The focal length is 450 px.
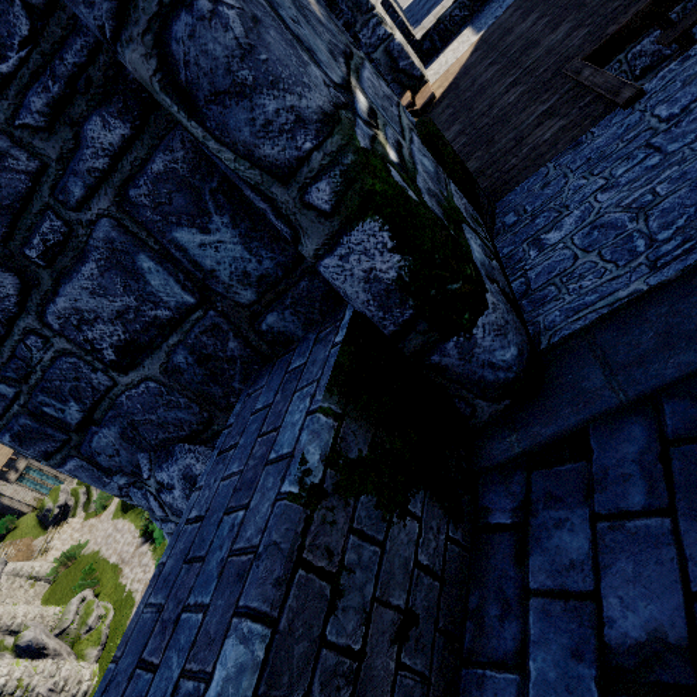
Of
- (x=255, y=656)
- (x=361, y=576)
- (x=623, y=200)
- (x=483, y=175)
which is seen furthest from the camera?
(x=483, y=175)

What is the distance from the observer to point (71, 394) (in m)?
2.92

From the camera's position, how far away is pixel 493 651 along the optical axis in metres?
1.73

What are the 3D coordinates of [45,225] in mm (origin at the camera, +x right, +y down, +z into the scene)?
(-1419, -566, 2210)

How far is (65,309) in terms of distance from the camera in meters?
2.50

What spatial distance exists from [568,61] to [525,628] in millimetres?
5163

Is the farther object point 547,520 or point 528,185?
point 528,185

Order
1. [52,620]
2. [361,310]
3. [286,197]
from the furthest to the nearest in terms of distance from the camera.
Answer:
1. [52,620]
2. [361,310]
3. [286,197]

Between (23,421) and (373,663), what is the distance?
2.87 m

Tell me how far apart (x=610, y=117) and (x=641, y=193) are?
1181mm

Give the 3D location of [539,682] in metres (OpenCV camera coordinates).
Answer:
(0.70, 1.21, 1.53)

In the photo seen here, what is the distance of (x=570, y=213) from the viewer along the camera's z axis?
306 centimetres

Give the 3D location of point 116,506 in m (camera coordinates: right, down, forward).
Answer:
(-16.81, 11.54, 32.49)

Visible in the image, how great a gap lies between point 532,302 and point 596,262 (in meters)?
0.40

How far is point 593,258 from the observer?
8.59 ft

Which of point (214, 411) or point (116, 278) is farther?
point (214, 411)

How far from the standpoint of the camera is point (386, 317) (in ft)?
7.06

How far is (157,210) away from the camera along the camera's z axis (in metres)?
2.12

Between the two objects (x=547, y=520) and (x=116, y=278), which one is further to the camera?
(x=116, y=278)

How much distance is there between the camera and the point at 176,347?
8.59 ft

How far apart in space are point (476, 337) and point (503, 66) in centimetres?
551

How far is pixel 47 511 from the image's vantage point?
35.5 metres

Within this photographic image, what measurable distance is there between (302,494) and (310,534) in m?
0.14
